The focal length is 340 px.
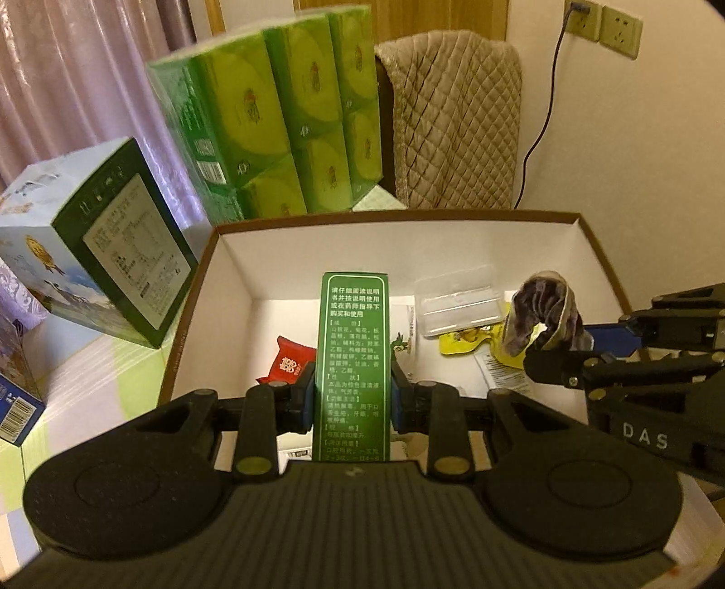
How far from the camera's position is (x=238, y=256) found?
1.018ft

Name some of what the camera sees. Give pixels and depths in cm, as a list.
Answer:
- green carton (354,354): 13.2 cm
- box (603,254): 23.2 cm

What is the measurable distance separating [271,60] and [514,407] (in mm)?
313

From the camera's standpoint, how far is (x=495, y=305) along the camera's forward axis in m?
0.317

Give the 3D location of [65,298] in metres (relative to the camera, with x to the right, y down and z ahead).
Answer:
(-0.349, 0.013, 0.297)

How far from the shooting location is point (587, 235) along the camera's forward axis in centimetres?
25.1

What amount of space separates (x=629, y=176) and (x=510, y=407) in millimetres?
732

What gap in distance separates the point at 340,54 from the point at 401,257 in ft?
0.757

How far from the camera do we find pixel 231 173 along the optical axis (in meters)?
0.275

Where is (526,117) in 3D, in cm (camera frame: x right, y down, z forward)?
(40.8, -40.6, 65.5)

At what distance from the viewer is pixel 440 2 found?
0.425 metres

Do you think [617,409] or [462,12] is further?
[462,12]

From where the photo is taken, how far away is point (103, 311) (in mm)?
285

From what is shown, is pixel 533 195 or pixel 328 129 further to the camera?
pixel 533 195

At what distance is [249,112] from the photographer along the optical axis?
10.09 inches

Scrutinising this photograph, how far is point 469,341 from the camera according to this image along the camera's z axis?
0.303 meters

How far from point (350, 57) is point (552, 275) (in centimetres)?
31.6

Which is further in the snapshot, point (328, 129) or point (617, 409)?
point (328, 129)
